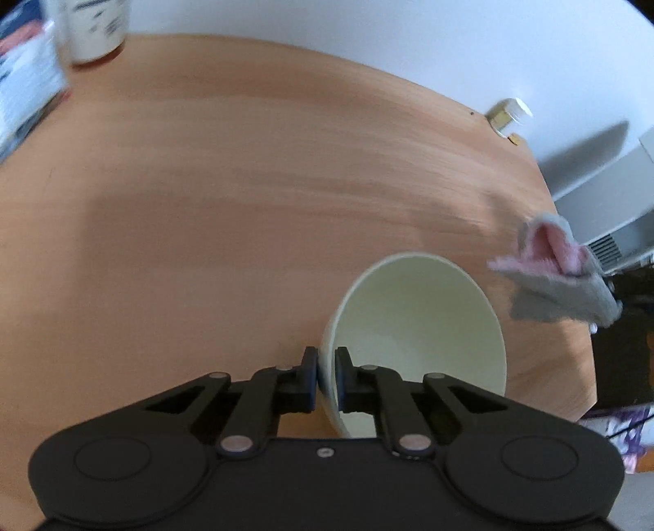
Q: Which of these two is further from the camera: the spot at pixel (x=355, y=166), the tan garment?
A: I don't see any tan garment in this image.
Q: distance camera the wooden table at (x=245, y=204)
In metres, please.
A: That's 0.203 metres.
